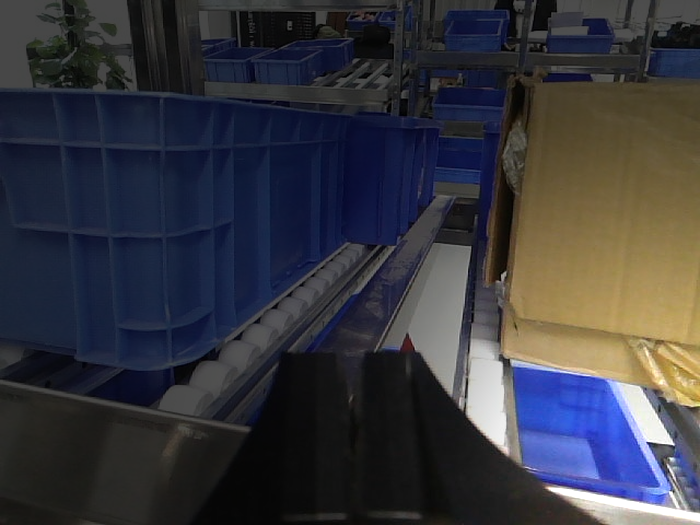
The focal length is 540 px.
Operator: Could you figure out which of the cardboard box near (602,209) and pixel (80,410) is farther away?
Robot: Farther: the cardboard box near (602,209)
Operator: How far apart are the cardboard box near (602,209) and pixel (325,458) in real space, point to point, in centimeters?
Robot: Estimated: 36.4 centimeters.
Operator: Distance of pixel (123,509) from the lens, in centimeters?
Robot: 28.9 centimeters.
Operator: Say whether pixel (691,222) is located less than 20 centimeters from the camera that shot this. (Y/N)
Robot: N
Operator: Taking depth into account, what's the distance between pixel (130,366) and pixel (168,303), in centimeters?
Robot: That's roughly 4.8 centimeters.
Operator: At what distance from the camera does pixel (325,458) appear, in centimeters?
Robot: Roughly 7.7 centimeters from the viewpoint.
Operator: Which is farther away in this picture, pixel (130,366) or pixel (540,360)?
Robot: Pixel (540,360) sits farther back.
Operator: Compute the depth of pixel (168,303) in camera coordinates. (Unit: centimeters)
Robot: The depth is 36.8 centimeters.
